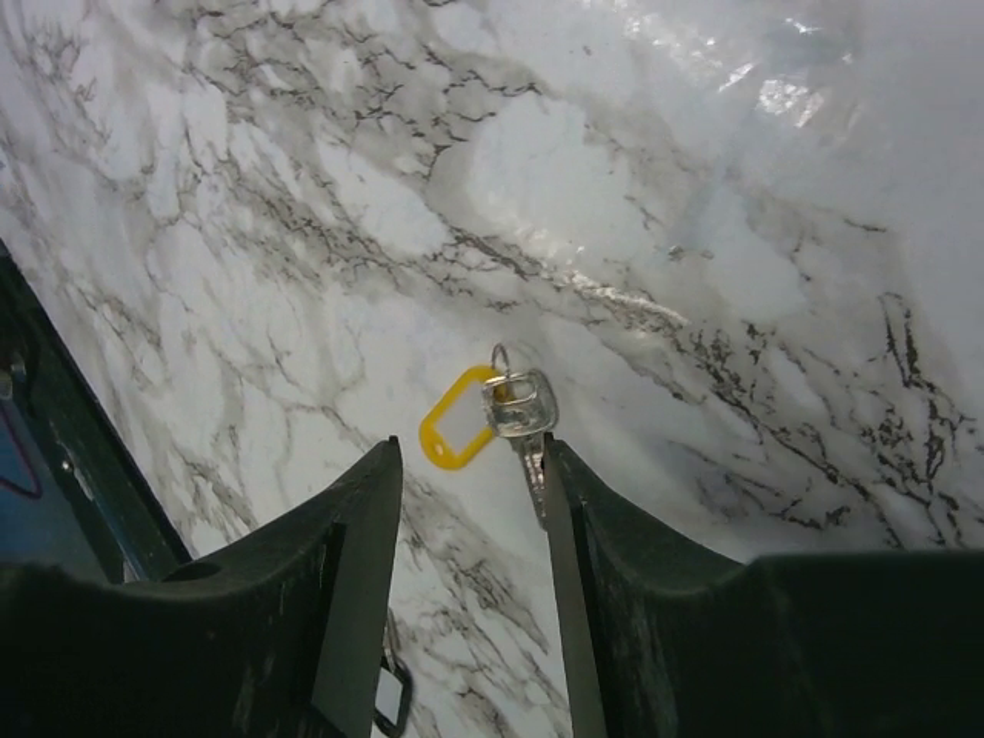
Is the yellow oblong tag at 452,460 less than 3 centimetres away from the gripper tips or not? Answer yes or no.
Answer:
no
